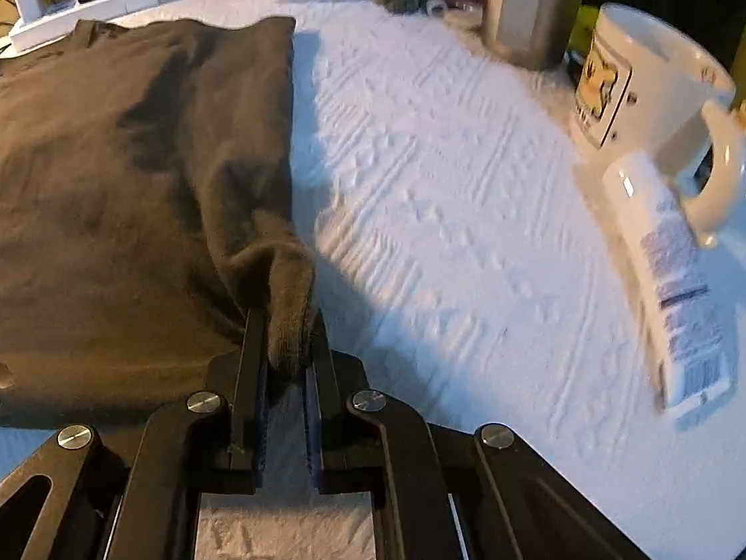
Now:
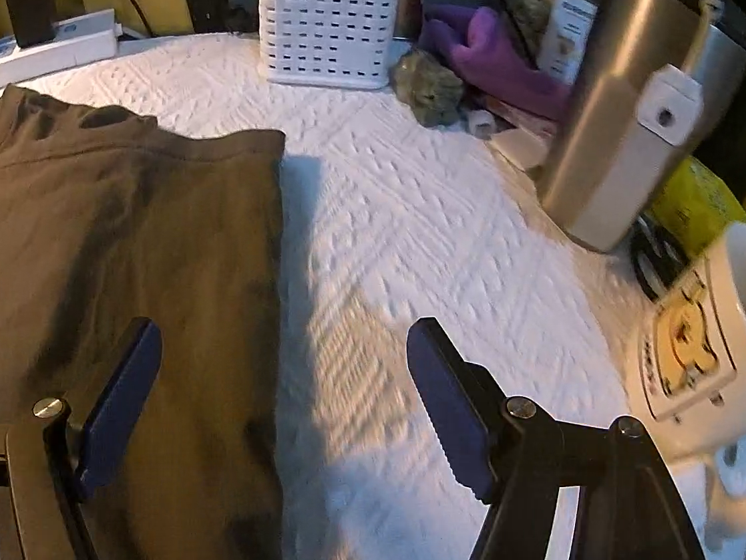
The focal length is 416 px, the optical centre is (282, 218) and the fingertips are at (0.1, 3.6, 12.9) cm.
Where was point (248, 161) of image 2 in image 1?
[270, 31]
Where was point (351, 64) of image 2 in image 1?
out of view
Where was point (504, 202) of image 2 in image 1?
[455, 44]
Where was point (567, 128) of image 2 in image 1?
out of view
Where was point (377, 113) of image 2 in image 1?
[358, 10]
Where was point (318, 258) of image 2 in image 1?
[320, 73]
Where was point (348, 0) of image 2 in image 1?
out of view
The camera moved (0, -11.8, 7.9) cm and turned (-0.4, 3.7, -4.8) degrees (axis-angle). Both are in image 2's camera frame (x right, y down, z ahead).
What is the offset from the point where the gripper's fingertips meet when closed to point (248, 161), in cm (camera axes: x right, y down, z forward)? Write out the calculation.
Match in image 1: (270, 31)
Lens distortion: too large to triangulate
Depth by eye ≈ 21.9 cm
Right of the camera = (x - centre x) · depth / focal length = (248 - 282) · 21.9 / 416 = -1.8 cm
Down from the camera = (y - centre y) · depth / focal length = (161 - 218) · 21.9 / 416 = -3.0 cm
Offset = (right, down, depth) - fingertips = (-1.8, -3.0, 21.9) - (0.1, 3.6, 12.9) = (-1.9, -6.6, 9.0) cm
Between the fingers? no
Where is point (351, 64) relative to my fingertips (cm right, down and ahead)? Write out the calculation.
Match in image 1: out of view, so can't triangulate
Depth by eye ≈ 27.7 cm
Right of the camera ≈ 4.9 cm
Down from the camera ≈ -10.9 cm
Offset = (right, down, depth) - fingertips = (4.9, -10.9, 27.7) - (0.1, 3.6, 12.9) = (4.8, -14.5, 14.8) cm
Between the fingers? no
